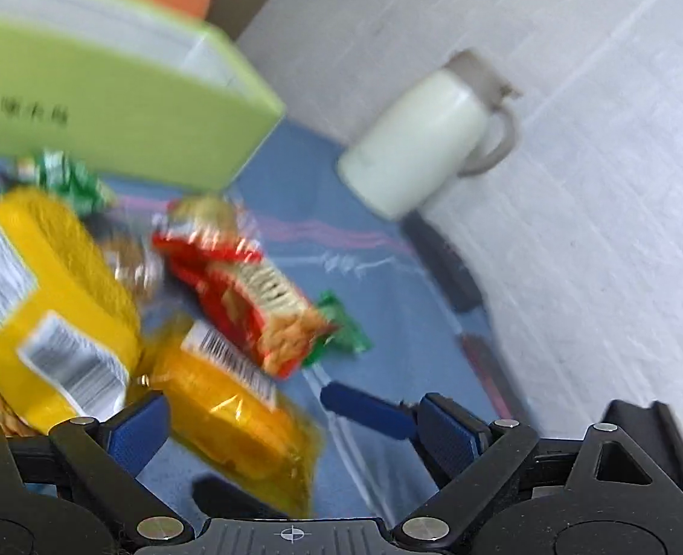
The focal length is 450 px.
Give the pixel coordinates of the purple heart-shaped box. I can't tell, because I don't see any purple heart-shaped box.
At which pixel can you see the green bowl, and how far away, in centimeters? There isn't a green bowl in this view.
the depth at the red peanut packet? 24.8 centimeters
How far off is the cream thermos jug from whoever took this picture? 56.6 centimeters
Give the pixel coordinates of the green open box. (66, 89)
